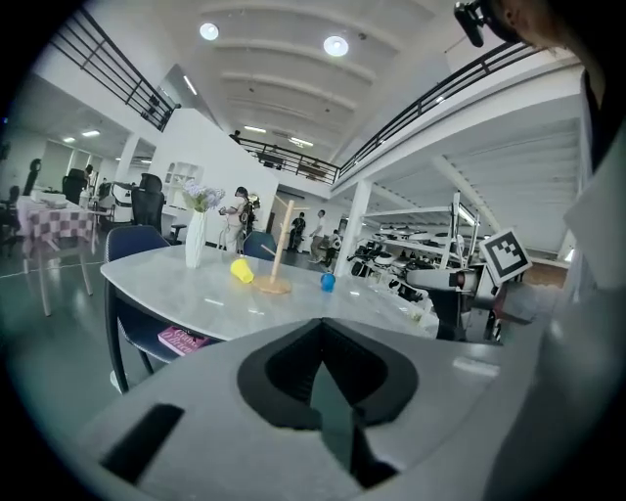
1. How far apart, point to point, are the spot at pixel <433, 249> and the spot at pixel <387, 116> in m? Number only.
4.45
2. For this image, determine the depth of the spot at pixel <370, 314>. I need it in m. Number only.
0.52
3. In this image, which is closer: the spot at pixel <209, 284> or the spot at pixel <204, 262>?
spot at pixel <209, 284>
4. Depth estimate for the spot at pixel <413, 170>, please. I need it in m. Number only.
2.33
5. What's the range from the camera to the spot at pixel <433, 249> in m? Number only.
1.22
